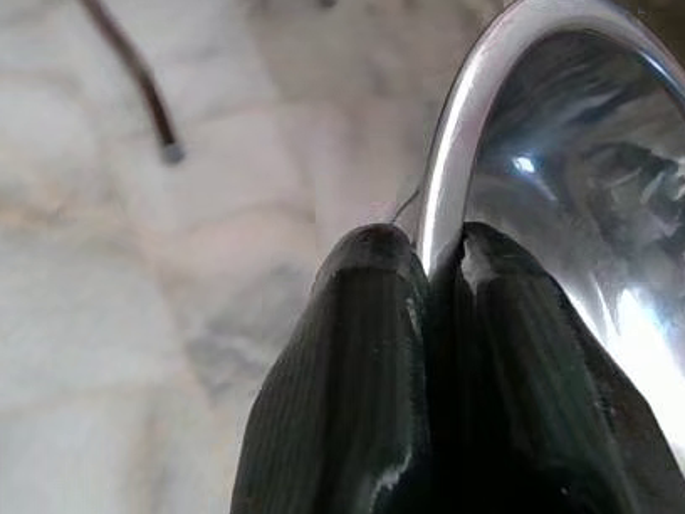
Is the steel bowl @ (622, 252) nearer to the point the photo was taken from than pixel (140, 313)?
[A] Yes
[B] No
[A]
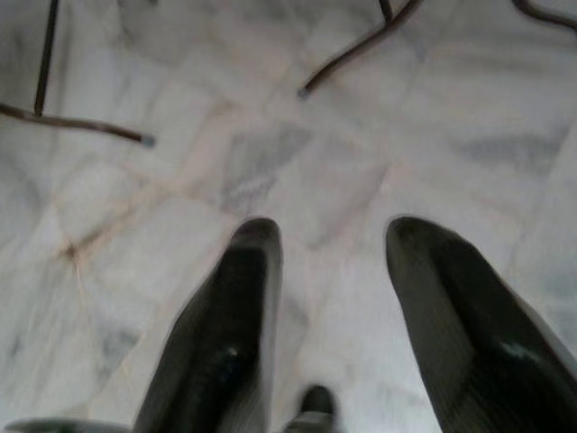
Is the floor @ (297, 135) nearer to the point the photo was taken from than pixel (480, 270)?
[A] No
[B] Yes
[A]
